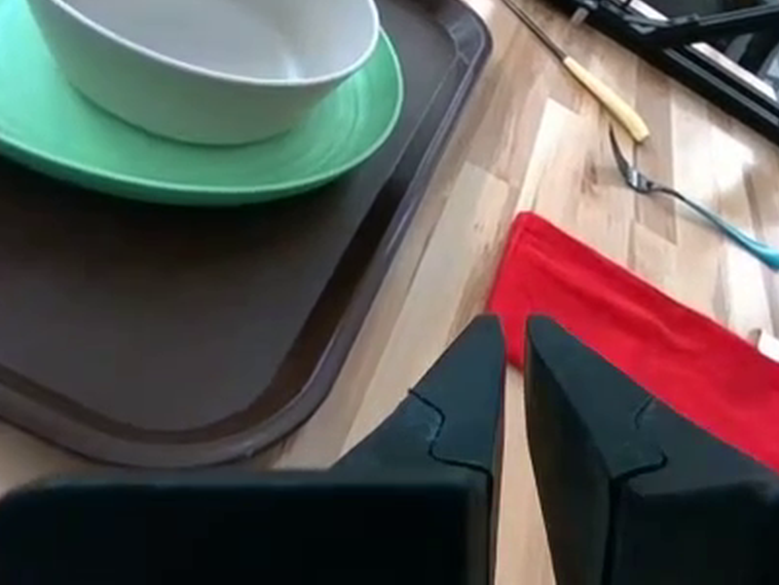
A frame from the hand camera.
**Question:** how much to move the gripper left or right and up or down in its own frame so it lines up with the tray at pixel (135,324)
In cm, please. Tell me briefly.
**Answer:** Go 13.9 centimeters left and 6.1 centimeters down.

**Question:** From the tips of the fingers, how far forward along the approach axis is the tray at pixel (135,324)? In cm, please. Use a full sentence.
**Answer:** Counting only the direction the gripper points, the tray at pixel (135,324) is ahead of the jaw tips by 12.4 centimeters.

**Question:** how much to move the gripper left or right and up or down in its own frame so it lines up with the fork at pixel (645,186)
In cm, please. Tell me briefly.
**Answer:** Shift 14.0 centimeters right and 8.0 centimeters down.

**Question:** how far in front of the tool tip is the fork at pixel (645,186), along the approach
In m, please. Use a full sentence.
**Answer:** Moving straight along its axis, the tool tip reaches the level of the fork at pixel (645,186) after 0.407 meters.

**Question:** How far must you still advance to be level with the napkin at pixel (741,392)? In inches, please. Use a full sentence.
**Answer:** The axial distance from the jaws to the napkin at pixel (741,392) is 9.5 inches.

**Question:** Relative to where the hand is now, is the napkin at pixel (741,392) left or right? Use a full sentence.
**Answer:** With the gripper as reference, the napkin at pixel (741,392) sits to the right.

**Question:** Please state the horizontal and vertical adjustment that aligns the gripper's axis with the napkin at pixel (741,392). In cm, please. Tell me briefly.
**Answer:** Go 16.4 centimeters right and 16.9 centimeters down.

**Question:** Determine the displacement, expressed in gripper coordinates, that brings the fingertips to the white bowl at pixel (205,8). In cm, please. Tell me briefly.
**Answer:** Go 15.9 centimeters left, 5.7 centimeters up and 28.9 centimeters forward.

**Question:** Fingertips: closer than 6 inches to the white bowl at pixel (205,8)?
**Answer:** no

